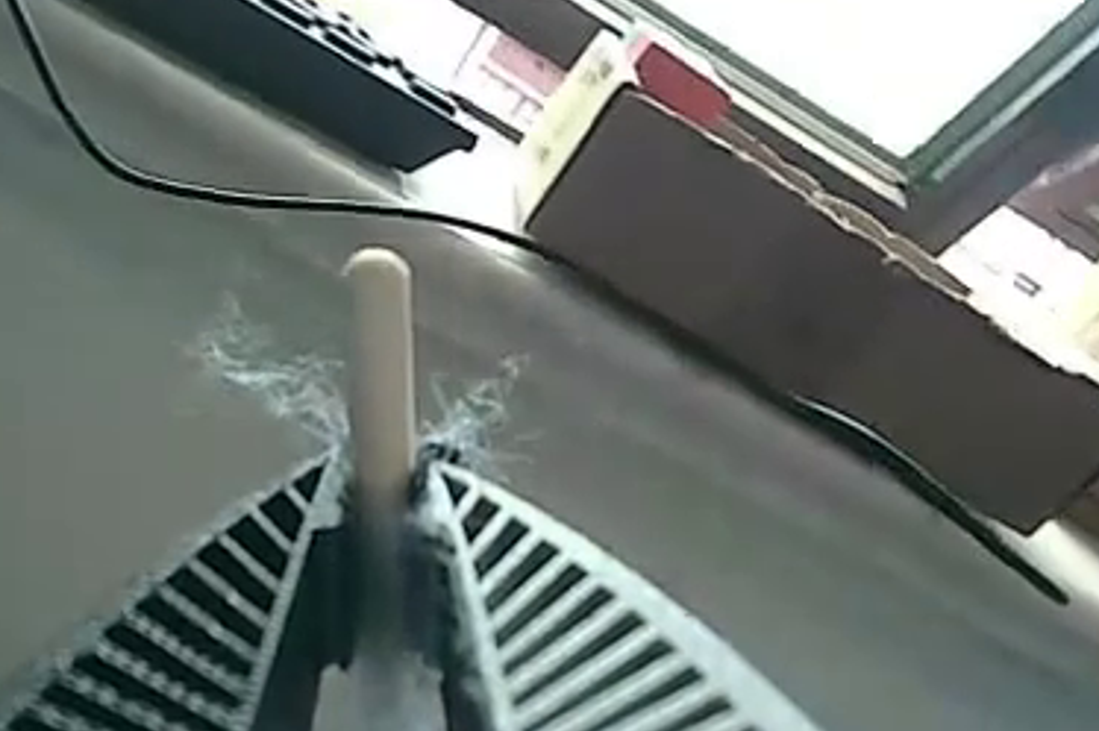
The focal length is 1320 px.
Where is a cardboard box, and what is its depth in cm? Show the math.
Position in the image: (824, 306)
Endpoints: (561, 133), (1089, 479)
Size in pixels = √((1089 - 561)² + (479 - 133)²) = 631 px
Physical size ≈ 18.3 cm
Distance from the camera = focal length × physical size / size in pixels = 1320 × 18.3 / 631 = 38.3 cm
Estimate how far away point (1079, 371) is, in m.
0.37
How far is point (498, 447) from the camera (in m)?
0.41
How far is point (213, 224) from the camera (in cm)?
37.8
